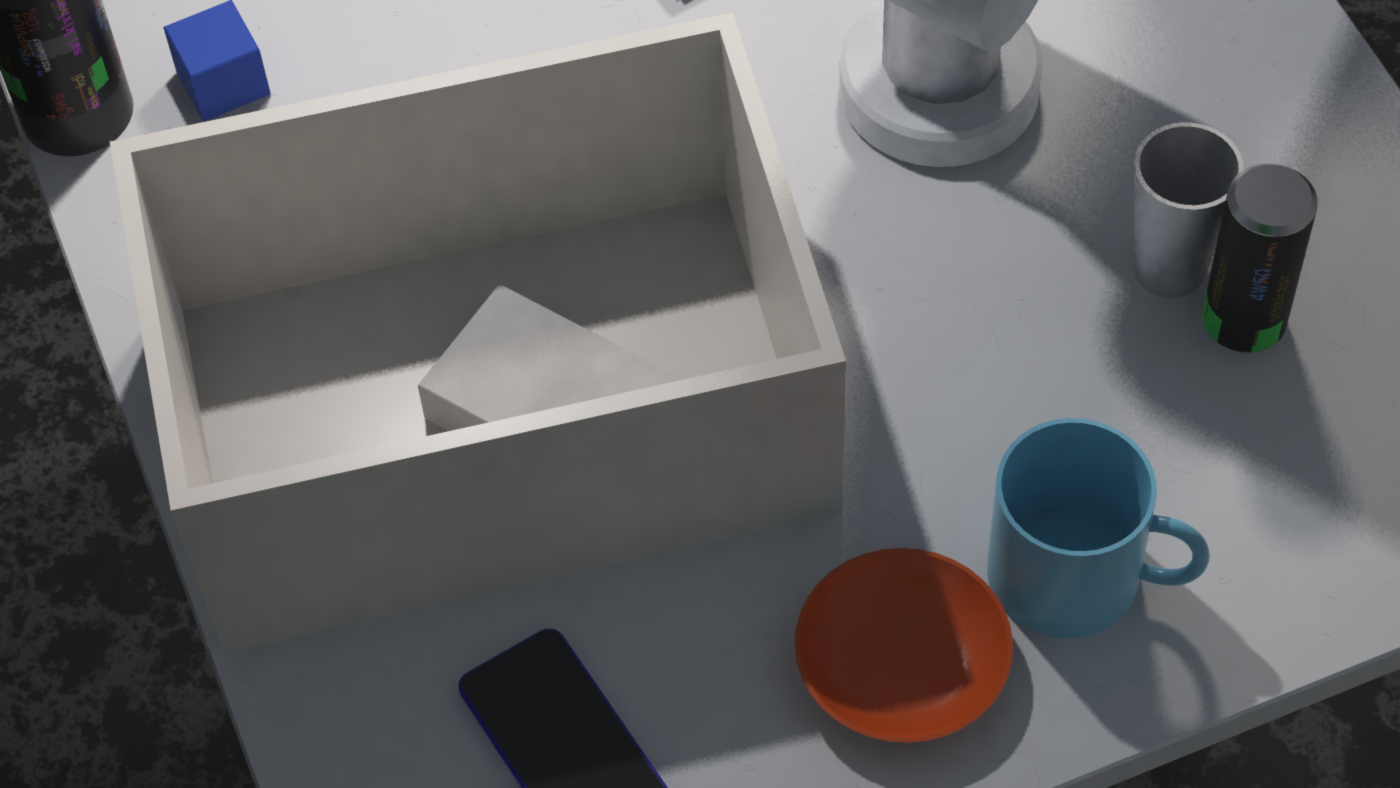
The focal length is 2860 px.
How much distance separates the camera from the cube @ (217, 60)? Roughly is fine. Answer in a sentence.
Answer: That's 1.9 m.
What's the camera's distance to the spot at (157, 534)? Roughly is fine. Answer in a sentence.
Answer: The camera is 2.8 m from the spot at (157, 534).
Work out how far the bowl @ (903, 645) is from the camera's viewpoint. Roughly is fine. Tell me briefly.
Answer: Close to 1.7 m.
